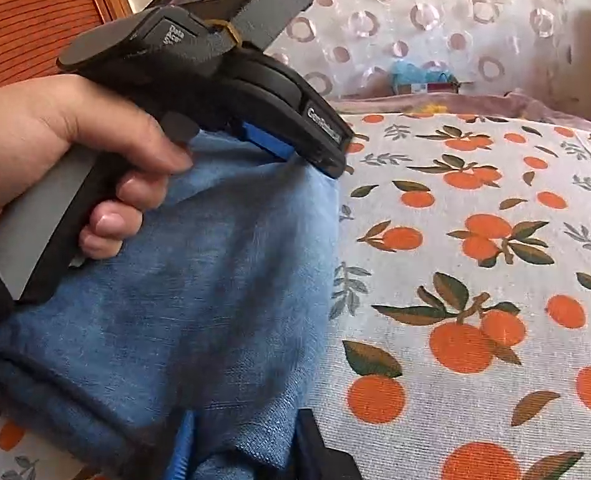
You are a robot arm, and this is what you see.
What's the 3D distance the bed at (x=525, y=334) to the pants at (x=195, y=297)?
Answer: 5.7 inches
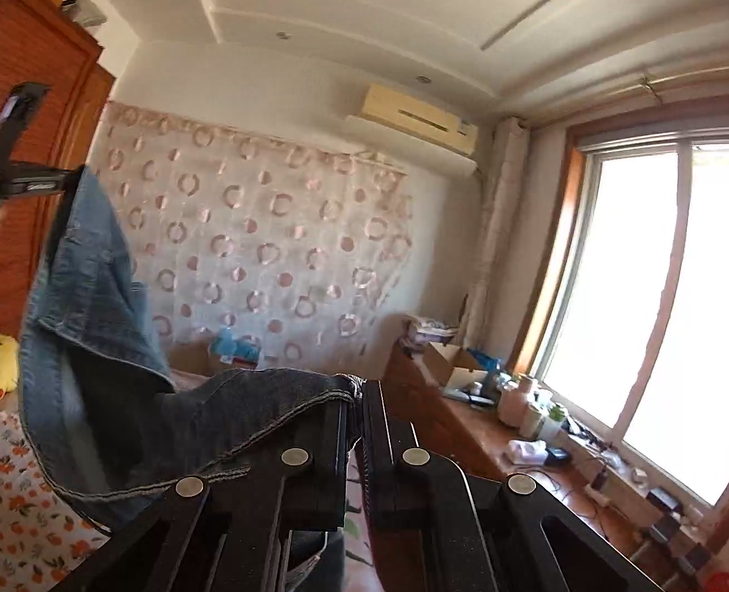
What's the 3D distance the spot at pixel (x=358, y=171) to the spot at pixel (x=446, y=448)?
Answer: 70.0 inches
